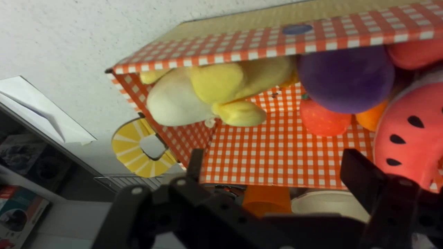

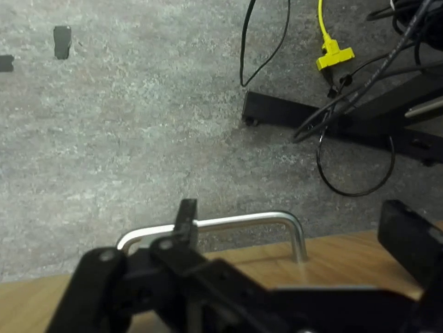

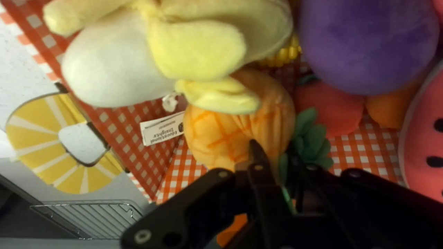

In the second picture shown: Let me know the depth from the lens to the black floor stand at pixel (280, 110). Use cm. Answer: 92.5
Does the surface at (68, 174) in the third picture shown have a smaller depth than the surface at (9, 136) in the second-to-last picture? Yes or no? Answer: yes
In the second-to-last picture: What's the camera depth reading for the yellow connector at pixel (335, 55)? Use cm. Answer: 96.1
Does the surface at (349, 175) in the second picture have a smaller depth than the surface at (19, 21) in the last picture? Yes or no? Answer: no
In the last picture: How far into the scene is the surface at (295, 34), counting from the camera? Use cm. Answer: 15.4
